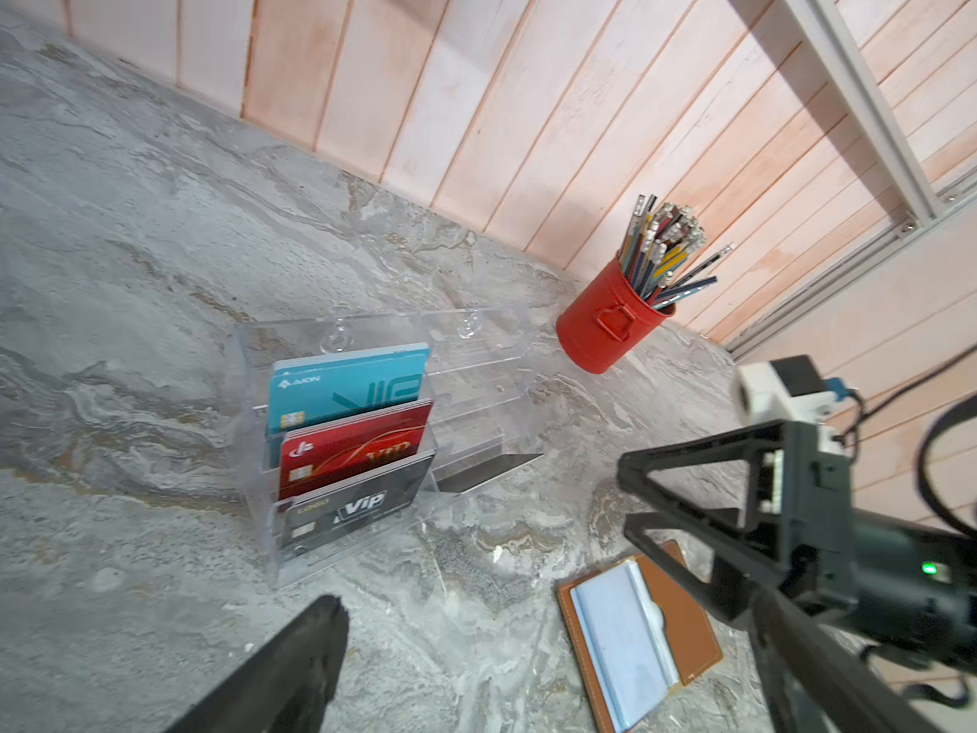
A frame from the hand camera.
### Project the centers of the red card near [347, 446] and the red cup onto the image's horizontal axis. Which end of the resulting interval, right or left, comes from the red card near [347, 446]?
Left

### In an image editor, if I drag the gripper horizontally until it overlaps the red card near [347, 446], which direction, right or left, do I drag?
Left

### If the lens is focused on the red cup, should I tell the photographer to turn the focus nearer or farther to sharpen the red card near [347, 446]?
Nearer

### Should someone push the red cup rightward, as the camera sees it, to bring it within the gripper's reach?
No

